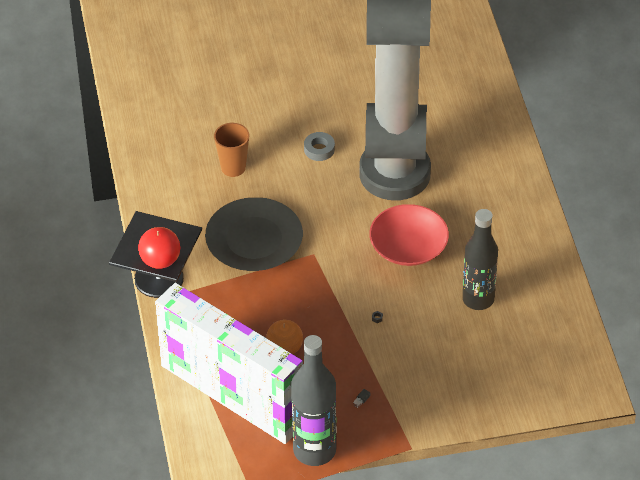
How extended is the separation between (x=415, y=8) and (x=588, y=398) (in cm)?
76.2

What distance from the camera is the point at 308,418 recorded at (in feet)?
13.129

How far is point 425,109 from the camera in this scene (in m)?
4.426

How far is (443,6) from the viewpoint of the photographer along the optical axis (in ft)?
15.951

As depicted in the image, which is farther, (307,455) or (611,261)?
(611,261)

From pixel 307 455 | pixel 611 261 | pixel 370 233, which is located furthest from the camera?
pixel 611 261

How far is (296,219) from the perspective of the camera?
4.461 m

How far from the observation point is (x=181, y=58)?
187.74 inches

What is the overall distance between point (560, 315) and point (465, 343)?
0.189 metres

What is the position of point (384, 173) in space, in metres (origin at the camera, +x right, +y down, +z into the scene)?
(0.124, -0.127, 4.500)

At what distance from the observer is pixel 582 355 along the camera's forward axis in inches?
167.77

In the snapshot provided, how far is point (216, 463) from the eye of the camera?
4112mm

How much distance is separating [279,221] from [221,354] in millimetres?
464

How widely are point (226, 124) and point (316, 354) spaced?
760 millimetres

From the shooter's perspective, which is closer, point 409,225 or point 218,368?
point 218,368

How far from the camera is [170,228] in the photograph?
4.336 m

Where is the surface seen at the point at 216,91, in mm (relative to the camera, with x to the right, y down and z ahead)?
(-207, -298, 4707)
